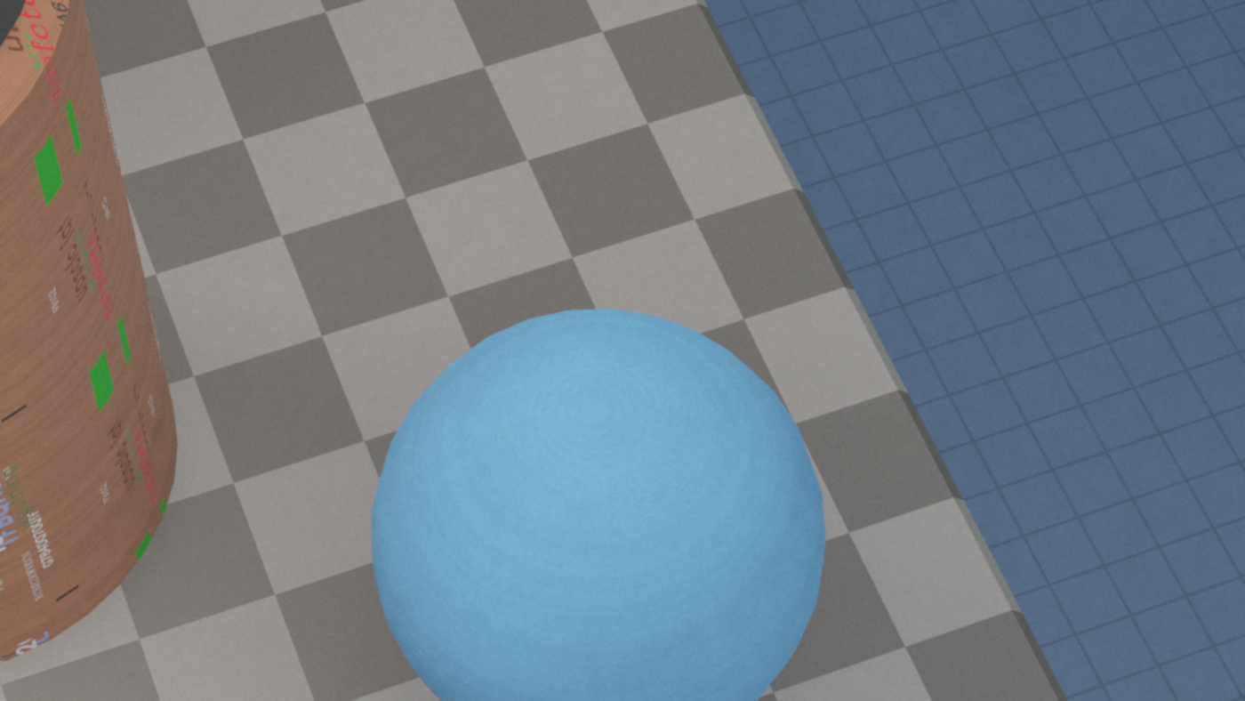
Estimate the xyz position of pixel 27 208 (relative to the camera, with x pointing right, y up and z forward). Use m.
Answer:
(-0.078, 0.019, 0.425)

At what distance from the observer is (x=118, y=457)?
0.483 m

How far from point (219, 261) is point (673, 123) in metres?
0.082

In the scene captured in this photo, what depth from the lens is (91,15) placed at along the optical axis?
57.7cm

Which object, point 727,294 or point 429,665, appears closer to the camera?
point 429,665

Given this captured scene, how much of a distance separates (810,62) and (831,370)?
884 mm

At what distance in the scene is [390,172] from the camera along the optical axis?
0.556 meters

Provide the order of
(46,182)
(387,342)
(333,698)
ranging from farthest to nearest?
(387,342)
(333,698)
(46,182)

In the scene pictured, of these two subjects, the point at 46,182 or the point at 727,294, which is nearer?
the point at 46,182

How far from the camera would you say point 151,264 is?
54.6cm

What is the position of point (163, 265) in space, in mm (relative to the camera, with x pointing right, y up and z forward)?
(-77, 14, 546)

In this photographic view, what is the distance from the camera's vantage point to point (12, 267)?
430 mm

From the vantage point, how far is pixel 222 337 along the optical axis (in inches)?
21.15

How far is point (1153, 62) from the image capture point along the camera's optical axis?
55.32 inches

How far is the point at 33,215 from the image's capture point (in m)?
0.427

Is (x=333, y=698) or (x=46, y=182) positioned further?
(x=333, y=698)

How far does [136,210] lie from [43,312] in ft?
0.367

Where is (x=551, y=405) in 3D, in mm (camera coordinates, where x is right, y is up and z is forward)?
(-10, -8, 450)

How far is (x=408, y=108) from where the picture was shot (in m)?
0.564

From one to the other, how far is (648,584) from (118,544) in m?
0.097

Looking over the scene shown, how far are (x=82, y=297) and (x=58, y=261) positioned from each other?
0.48 inches

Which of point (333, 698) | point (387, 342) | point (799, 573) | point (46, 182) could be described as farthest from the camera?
point (387, 342)

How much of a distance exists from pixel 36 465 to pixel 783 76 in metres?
0.961
